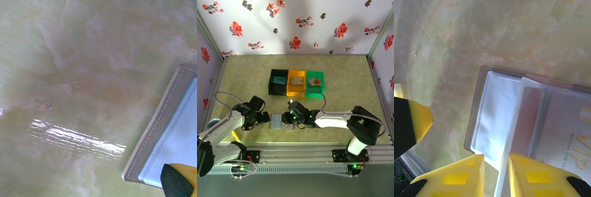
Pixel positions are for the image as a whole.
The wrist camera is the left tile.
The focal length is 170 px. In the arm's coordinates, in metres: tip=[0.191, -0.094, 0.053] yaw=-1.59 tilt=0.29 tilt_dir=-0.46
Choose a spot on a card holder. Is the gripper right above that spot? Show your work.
Card holder: pixel (187, 124)
Where the gripper would land: (72, 130)
Error right in the image ≈ 0.090 m
Error up in the image ≈ 0.006 m
Image right, in the arm's axes = (cos(yaw), sin(yaw)) = (cos(-1.59), sin(-1.59)) = (-0.019, -1.000)
Image up, in the arm's axes = (-sin(yaw), cos(yaw)) = (1.000, -0.019)
Move = error right × image right + error up × image up = 0.090 × (-0.019, -1.000) + 0.006 × (1.000, -0.019) = (0.004, -0.090) m
New position = tip + move = (0.191, -0.094) + (0.004, -0.090) = (0.195, -0.184) m
Length of the move = √(0.004² + (-0.090)²) = 0.090 m
Lined up (within 0.02 m)? 0.090 ≥ 0.02, so no
